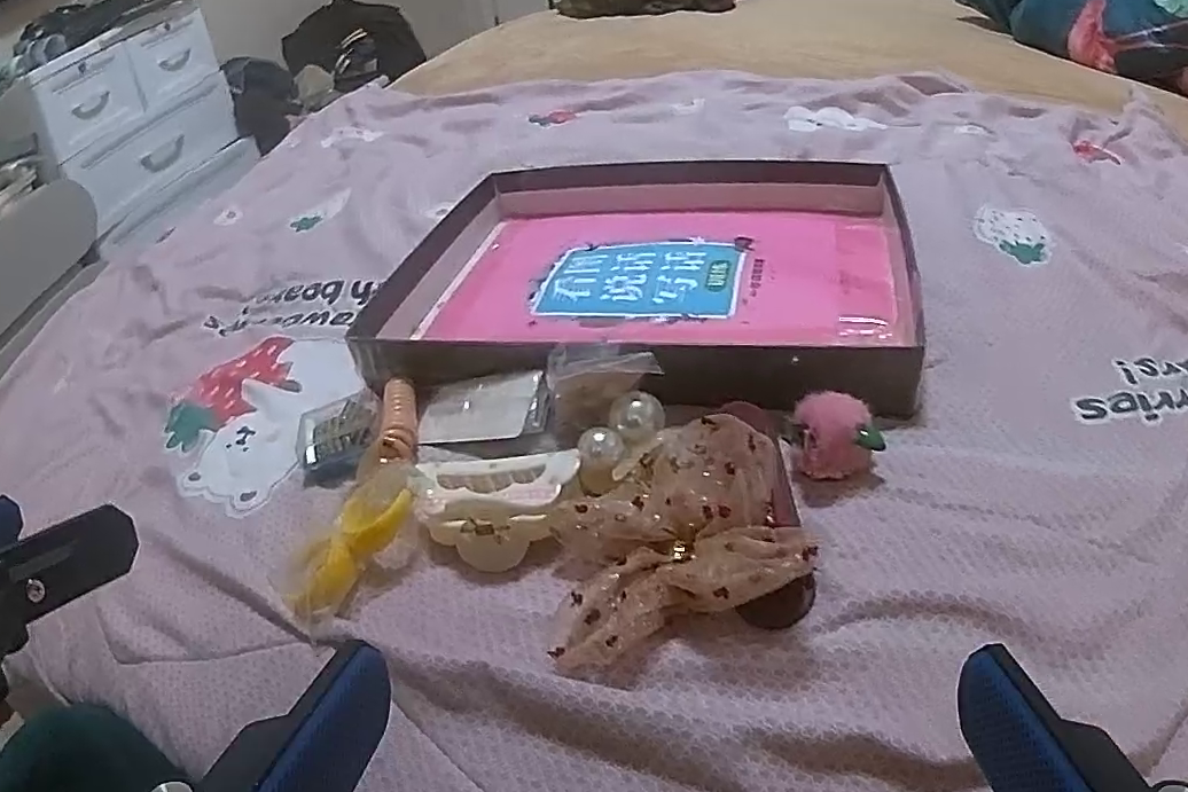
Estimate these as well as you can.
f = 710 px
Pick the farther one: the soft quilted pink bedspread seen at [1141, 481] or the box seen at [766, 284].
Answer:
The box is further.
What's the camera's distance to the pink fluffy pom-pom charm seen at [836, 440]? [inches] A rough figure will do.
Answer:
11 inches.
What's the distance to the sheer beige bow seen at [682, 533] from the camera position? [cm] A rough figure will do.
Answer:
Maybe 26 centimeters.
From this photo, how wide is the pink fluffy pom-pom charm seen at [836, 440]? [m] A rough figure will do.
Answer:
0.03 meters, roughly.
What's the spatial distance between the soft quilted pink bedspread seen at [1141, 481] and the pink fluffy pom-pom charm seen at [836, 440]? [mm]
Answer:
I'd say 146 millimeters.
